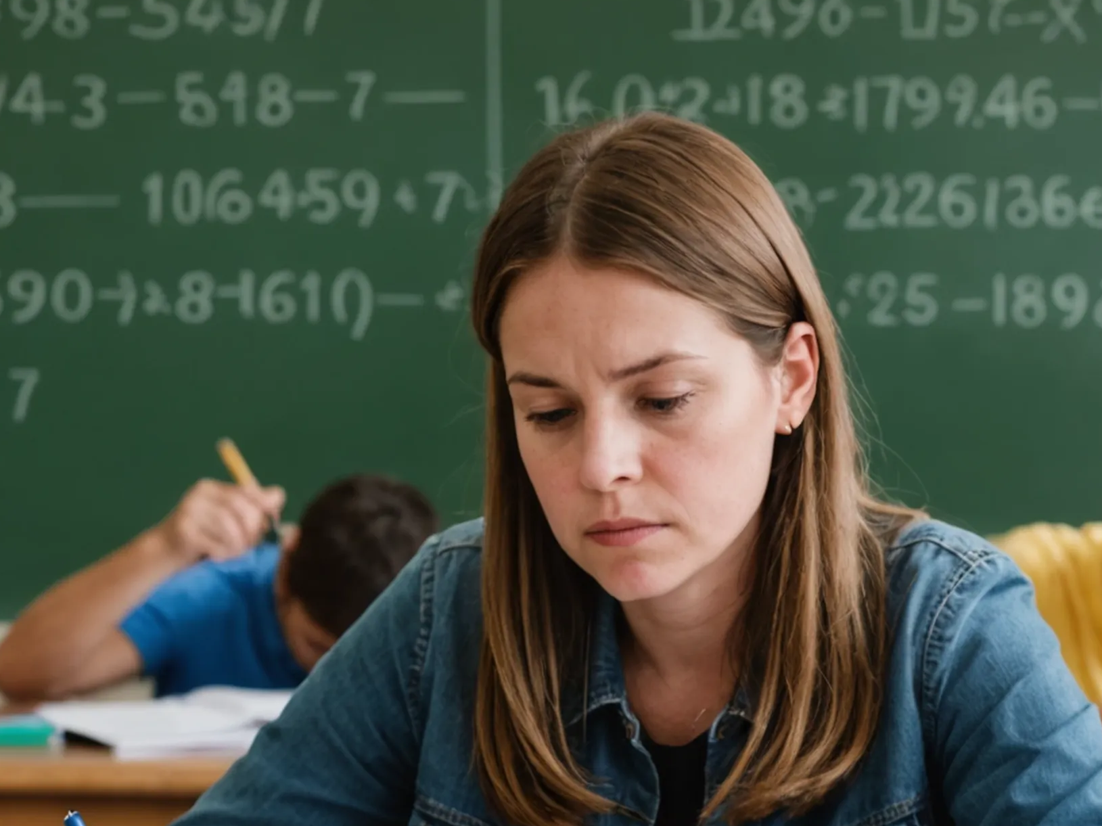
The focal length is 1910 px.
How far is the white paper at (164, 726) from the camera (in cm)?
239.8
